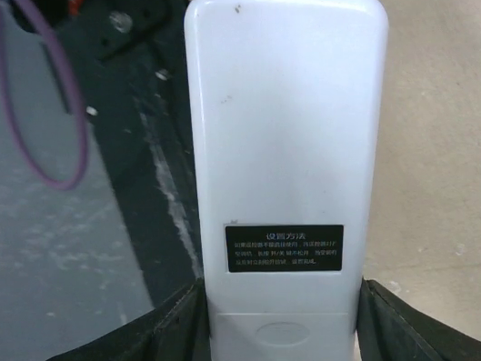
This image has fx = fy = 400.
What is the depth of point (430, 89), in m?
0.23
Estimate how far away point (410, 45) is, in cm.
23.1
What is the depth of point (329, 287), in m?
0.13
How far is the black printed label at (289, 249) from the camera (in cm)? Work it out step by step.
Real span ≈ 3.6 cm
Edges: (226, 249), (342, 249)
Span in pixels = 342 − 226 = 116 px
Distance = focal length × real span ÷ span in pixels = 400 × 3.6 ÷ 116 = 12.4 cm
